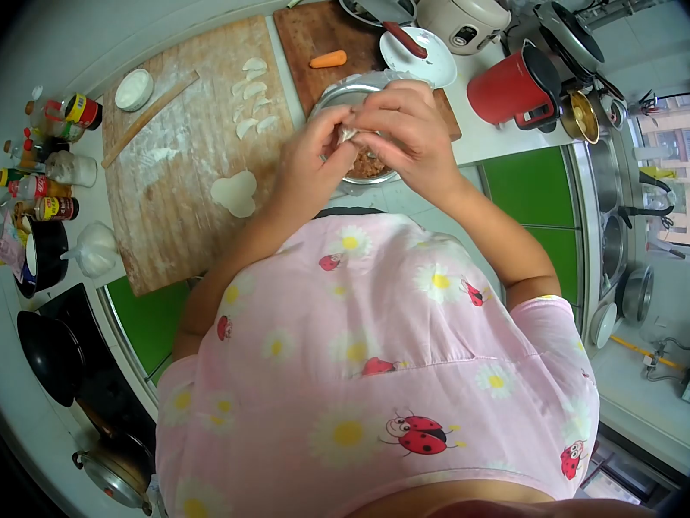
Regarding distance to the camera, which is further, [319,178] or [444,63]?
[444,63]

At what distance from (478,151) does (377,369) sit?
1.991 ft

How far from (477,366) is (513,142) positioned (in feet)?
2.201

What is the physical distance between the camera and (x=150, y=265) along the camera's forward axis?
1.537 ft

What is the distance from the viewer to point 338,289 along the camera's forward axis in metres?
0.277

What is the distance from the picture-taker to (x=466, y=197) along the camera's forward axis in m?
0.256

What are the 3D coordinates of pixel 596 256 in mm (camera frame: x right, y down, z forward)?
(976, 8, 675)

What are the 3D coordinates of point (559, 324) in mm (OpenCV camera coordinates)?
(229, 74, 208)

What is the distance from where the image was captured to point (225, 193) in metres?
0.475

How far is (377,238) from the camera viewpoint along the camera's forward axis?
13.31 inches

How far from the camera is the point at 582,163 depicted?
62.4 centimetres

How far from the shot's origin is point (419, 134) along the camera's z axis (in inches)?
7.53

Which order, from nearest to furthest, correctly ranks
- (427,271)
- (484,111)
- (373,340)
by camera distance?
(373,340), (427,271), (484,111)

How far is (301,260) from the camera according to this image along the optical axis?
0.283 metres

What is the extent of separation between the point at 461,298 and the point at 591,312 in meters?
1.033

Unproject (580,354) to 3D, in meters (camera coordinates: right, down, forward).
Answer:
(0.232, 0.099, 0.171)

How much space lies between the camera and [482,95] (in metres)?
0.507

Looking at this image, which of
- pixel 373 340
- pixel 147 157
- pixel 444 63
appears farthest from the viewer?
pixel 444 63

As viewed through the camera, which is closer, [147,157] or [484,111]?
[147,157]

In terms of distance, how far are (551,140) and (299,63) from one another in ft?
2.604

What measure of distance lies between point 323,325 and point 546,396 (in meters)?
0.199

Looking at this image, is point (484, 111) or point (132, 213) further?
point (484, 111)

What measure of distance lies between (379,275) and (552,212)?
247.5 centimetres
